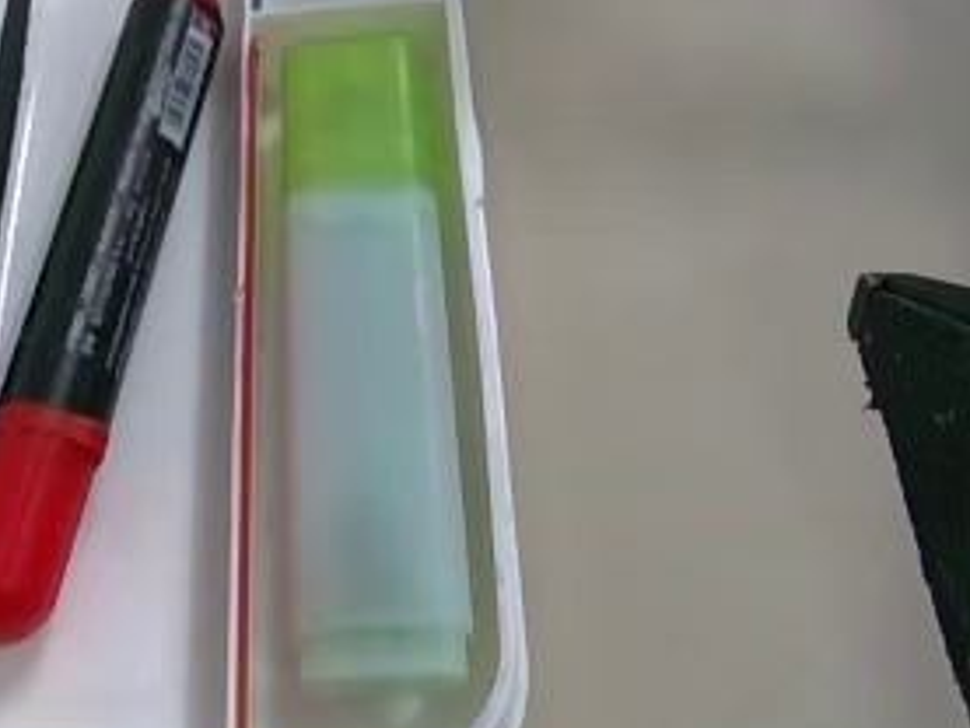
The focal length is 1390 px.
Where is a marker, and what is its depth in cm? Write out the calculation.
Position in the image: (64, 379)
Endpoints: (36, 293), (136, 327)
Size in pixels = sqrt((136 - 36)^2 + (327 - 293)^2) = 106 px
Physical size: about 1.6 cm
Depth = focal length * physical size / size in pixels = 1390 * 1.6 / 106 = 21.0 cm
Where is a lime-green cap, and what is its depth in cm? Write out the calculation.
Position in the image: (351, 99)
Endpoints: (281, 115), (421, 107)
Size in pixels = sqrt((421 - 281)^2 + (115 - 107)^2) = 140 px
Physical size: about 2.4 cm
Depth = focal length * physical size / size in pixels = 1390 * 2.4 / 140 = 23.8 cm
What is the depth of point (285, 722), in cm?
18.5
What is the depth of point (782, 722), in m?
0.181
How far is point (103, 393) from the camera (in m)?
0.210
